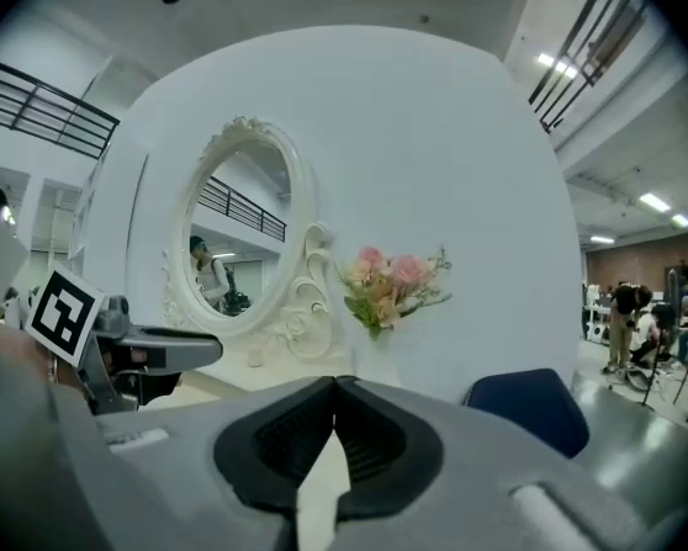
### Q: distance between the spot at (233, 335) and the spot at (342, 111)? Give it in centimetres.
roughly 71.3 centimetres

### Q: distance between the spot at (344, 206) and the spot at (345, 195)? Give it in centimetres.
roughly 3.0 centimetres

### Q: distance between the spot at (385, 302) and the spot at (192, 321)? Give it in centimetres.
roughly 56.6 centimetres

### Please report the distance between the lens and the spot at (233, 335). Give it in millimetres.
roughly 434 millimetres

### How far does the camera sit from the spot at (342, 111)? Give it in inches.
roughly 17.9 inches

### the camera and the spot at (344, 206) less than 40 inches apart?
yes

